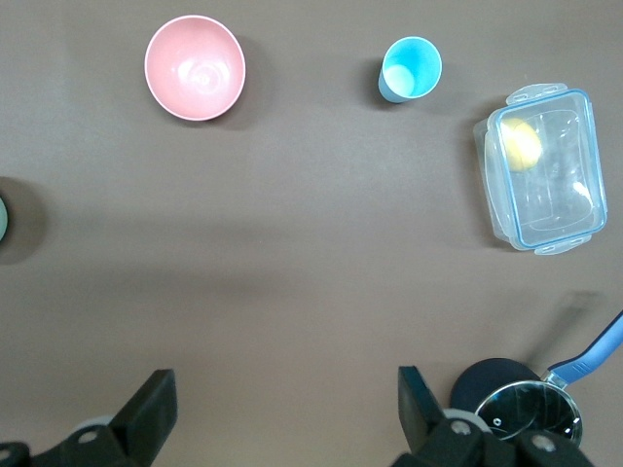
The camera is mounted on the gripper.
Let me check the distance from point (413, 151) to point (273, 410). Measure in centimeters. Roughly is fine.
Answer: 49
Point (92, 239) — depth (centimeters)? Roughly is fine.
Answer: 59
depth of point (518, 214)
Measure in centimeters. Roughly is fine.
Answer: 53
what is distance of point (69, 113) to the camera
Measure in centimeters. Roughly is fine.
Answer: 56
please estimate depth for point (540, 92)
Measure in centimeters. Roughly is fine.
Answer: 52
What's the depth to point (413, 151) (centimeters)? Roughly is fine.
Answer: 58
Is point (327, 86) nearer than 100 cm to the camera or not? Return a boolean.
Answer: true
